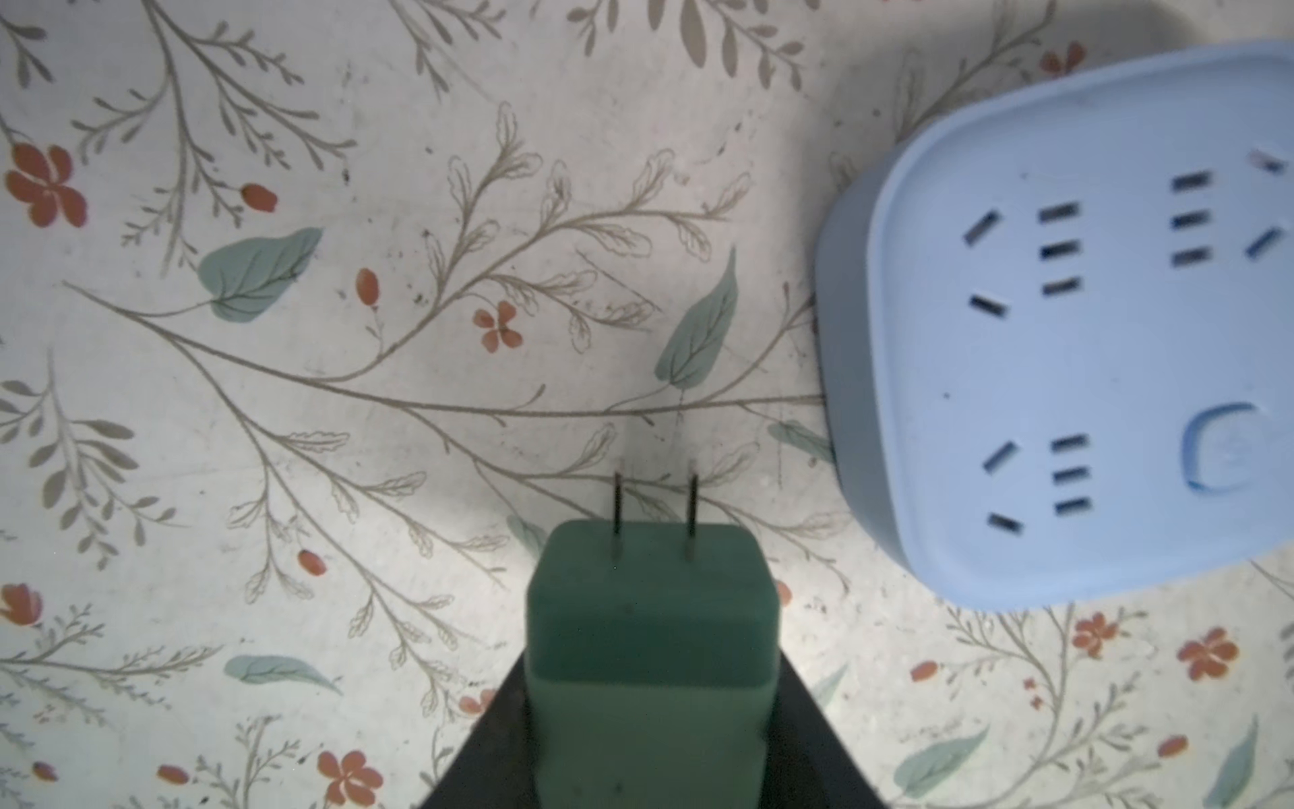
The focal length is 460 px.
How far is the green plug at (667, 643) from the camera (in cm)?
7.0
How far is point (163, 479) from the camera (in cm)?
11.9
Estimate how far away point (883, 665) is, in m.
0.132
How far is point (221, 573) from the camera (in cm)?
12.4
